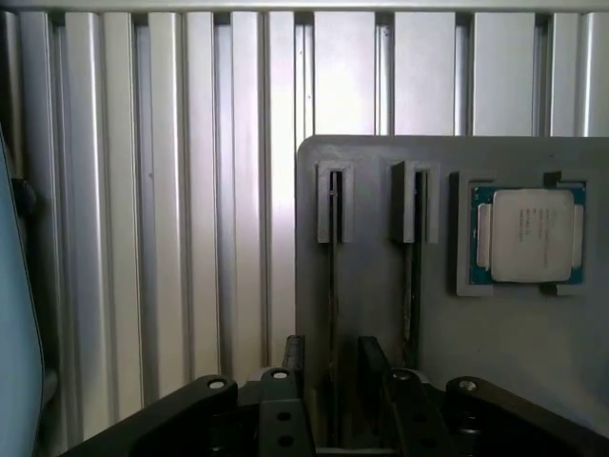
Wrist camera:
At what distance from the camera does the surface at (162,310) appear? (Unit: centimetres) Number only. 18.5
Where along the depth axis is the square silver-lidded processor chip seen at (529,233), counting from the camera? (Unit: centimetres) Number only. 16.8
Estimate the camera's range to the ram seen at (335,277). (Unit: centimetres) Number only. 17.9
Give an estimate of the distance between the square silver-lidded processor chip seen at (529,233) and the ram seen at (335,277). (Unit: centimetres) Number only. 9.0
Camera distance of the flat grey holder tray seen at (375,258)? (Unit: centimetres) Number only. 18.1
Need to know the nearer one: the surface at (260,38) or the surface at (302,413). surface at (302,413)
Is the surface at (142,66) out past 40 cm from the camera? Nope
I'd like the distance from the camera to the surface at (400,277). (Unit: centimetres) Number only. 18.2
